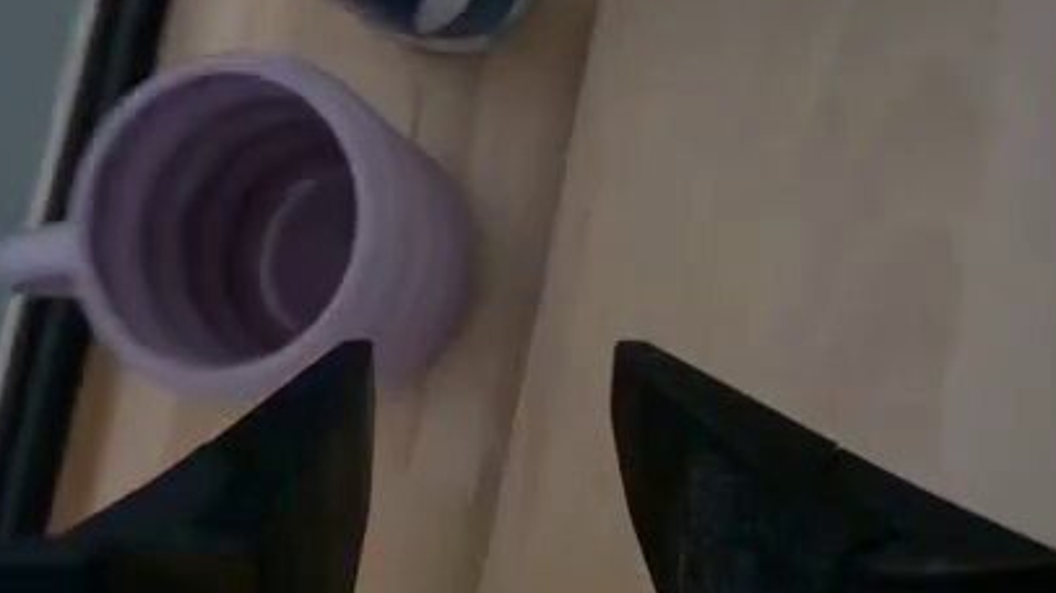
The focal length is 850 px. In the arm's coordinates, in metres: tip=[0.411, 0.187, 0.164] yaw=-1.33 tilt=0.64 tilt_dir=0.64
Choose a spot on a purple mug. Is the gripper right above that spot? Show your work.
Purple mug: at (266, 253)
Going straight down, the gripper lands at: (597, 409)
Gap right in the picture ~ -0.097 m
Gap up in the picture ~ 0.049 m
Picture right, in the arm's axes = (cos(yaw), sin(yaw)) = (cos(-1.33), sin(-1.33)) = (0.238, -0.971)
Picture up, in the arm's axes = (-sin(yaw), cos(yaw)) = (0.971, 0.238)
Move = gap right * picture right + gap up * picture up = -0.097 * (0.238, -0.971) + 0.049 * (0.971, 0.238) = (0.024, 0.106) m
Goal = tip + move = (0.411, 0.187) + (0.024, 0.106) = (0.435, 0.293) m
Distance to move = sqrt(0.024**2 + 0.106**2) = 0.109 m
Lined up (within 0.02 m)? 0.109 >= 0.02, so no
